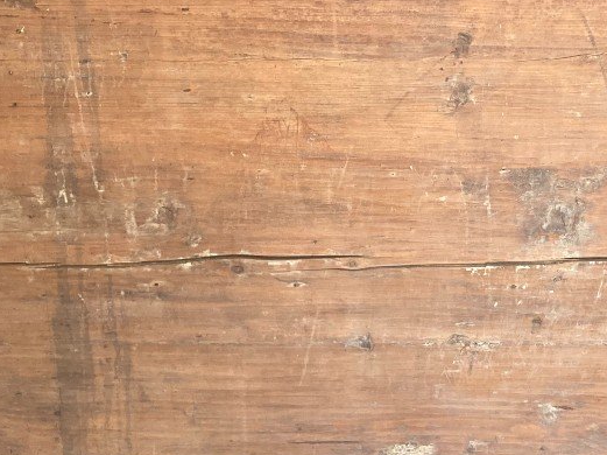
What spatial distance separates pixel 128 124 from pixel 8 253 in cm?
25

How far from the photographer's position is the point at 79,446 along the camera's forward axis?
1.56m

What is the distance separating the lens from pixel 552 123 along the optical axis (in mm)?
1304

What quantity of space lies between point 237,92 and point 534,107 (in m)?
0.37

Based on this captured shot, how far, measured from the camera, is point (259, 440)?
154 cm

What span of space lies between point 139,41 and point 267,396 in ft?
1.71

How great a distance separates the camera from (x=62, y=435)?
1.55m

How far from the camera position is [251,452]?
60.8 inches

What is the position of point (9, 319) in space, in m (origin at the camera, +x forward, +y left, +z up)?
(1.49, 0.39, -0.12)

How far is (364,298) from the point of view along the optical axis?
1.43m

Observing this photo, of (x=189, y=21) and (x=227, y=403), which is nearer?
(x=189, y=21)

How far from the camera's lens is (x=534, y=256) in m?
1.39

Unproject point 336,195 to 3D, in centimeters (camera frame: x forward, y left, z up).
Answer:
(137, -4, 4)

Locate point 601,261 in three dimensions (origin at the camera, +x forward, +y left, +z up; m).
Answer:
(1.38, -0.39, -0.05)

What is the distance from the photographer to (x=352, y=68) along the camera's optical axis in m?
1.29

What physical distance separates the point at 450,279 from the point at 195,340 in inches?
14.0

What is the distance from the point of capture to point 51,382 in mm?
1520

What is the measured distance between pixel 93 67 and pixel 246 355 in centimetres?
44

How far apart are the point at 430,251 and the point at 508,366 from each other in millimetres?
208
